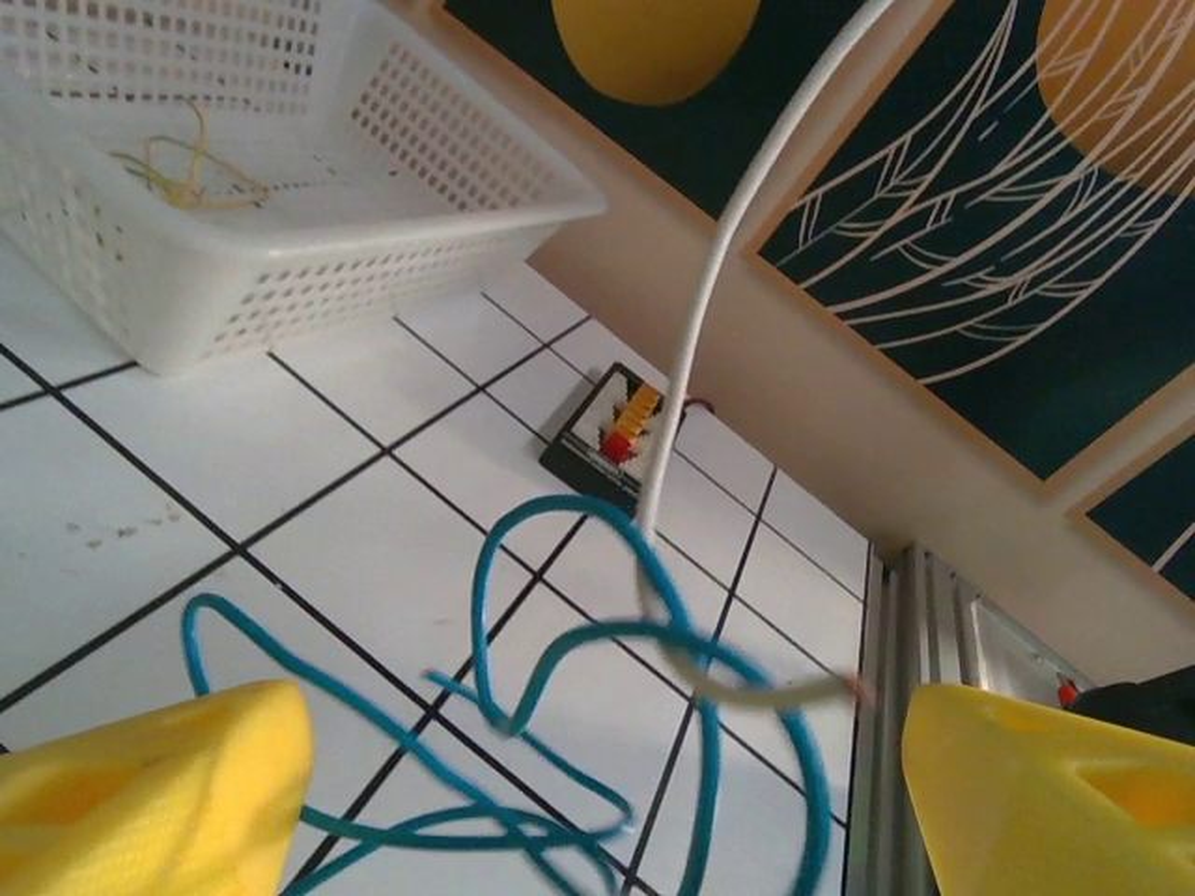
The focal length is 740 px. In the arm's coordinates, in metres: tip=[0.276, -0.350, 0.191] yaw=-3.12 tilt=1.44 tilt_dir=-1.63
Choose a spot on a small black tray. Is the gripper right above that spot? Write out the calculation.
Small black tray: pixel (611, 434)
Spot straight below the gripper: below the image
Gap right in the image ≈ 0.097 m
Gap up in the image ≈ 0.327 m
Image right, in the arm's axes = (cos(yaw), sin(yaw)) = (cos(-3.12), sin(-3.12)) = (-1.000, -0.022)
Image up, in the arm's axes = (-sin(yaw), cos(yaw)) = (0.022, -1.000)
Move = gap right × image right + gap up × image up = 0.097 × (-1.000, -0.022) + 0.327 × (0.022, -1.000) = (-0.090, -0.329) m
Goal = tip + move = (0.276, -0.350) + (-0.090, -0.329) = (0.186, -0.679) m
Distance to move = √((-0.090)² + (-0.329)²) = 0.341 m
Lined up (within 0.02 m)? 0.341 ≥ 0.02, so no
